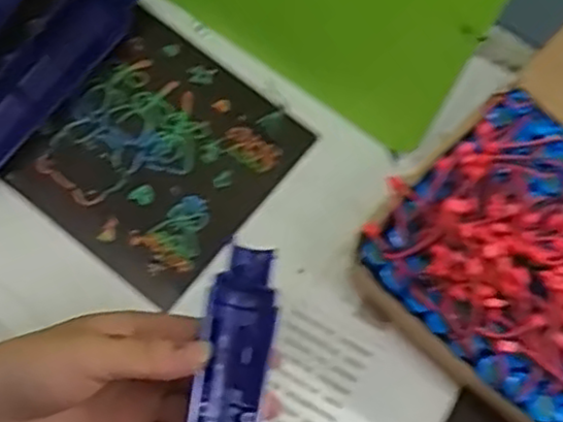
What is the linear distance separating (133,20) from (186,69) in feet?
0.143

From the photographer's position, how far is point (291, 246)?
42.4 centimetres

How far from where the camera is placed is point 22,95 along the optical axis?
0.433m

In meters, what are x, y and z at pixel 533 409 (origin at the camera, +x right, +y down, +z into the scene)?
(0.126, 0.099, 0.363)

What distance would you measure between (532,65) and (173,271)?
23.8 centimetres

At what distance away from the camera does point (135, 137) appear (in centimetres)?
44.2

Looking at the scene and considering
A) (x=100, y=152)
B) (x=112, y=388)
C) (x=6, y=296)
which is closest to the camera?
(x=112, y=388)

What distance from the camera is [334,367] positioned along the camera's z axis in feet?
1.344

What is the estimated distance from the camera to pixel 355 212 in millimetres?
431

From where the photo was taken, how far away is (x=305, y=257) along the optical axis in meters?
0.424

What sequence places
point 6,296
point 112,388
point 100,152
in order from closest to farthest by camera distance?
point 112,388
point 6,296
point 100,152

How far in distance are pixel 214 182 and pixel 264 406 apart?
0.144 m

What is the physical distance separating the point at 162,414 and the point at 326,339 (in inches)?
3.93

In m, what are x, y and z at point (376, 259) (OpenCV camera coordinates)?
(0.048, 0.025, 0.373)

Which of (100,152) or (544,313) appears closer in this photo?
(544,313)

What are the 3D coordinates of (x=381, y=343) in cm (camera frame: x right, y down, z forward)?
(5.6, 7.5, 41.5)

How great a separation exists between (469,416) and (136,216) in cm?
22.0

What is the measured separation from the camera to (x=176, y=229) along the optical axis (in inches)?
16.77

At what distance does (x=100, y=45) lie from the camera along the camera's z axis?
0.451 metres

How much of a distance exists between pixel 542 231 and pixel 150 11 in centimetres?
26.5

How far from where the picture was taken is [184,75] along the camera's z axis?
457 millimetres

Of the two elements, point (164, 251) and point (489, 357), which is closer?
point (489, 357)
